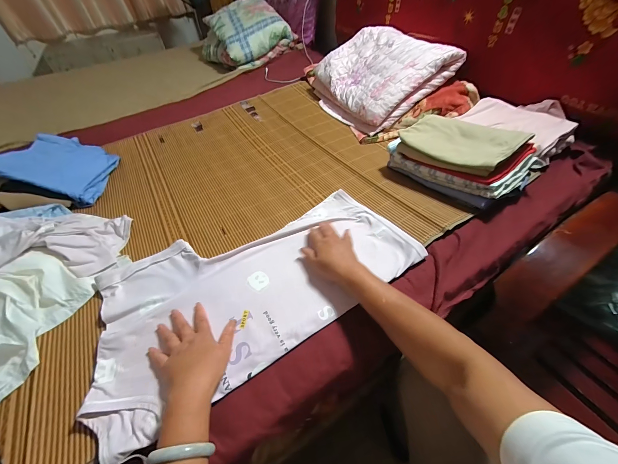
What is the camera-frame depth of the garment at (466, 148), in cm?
64.8
